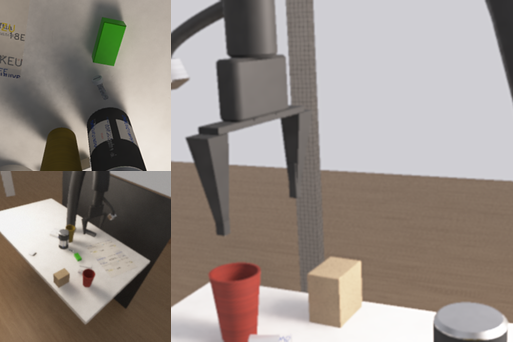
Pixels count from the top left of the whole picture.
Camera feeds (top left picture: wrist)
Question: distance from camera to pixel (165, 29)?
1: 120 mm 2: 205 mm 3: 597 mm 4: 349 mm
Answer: 4

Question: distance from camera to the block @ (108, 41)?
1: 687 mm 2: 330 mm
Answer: 2

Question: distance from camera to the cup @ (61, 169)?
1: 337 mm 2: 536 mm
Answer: 1

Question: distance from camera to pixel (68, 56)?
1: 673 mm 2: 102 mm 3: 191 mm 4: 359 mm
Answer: 4

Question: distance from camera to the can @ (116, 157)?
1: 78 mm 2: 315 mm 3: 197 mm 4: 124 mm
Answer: 2

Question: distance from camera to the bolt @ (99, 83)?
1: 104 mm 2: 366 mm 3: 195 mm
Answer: 2

